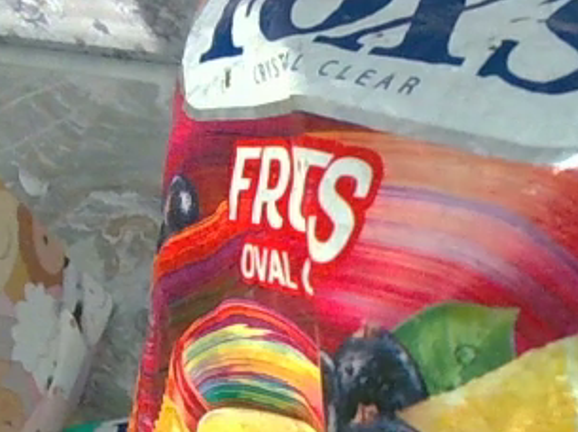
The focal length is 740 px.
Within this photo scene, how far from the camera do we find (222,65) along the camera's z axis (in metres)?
0.113

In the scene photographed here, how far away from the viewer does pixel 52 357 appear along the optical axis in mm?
406

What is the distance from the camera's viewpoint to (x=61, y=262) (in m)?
0.419

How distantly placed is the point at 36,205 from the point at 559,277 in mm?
514

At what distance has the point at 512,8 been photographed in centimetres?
7.9

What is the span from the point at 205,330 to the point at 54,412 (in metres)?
0.331

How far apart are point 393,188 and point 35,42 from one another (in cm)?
61.8

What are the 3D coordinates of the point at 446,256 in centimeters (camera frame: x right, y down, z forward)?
(1.3, 0.3, 6.2)

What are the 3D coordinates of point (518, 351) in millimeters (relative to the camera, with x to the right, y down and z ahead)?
(18, 11, 57)

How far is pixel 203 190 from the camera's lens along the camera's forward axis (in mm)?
116

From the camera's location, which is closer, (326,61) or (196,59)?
(326,61)

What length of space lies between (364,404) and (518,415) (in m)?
0.013

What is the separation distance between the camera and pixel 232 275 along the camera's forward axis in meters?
0.108

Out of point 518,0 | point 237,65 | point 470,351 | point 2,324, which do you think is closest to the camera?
point 470,351

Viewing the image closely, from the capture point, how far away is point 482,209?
6.2cm

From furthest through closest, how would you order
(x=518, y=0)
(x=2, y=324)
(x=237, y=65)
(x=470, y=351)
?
(x=2, y=324), (x=237, y=65), (x=518, y=0), (x=470, y=351)

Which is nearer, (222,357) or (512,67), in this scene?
(512,67)

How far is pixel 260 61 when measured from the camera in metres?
0.103

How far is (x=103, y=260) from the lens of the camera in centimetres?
49.6

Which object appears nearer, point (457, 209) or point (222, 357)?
point (457, 209)

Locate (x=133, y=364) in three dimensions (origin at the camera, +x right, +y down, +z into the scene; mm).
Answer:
(-91, 89, 450)

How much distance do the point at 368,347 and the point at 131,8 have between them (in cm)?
54.4

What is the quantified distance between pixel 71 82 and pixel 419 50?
0.549 m
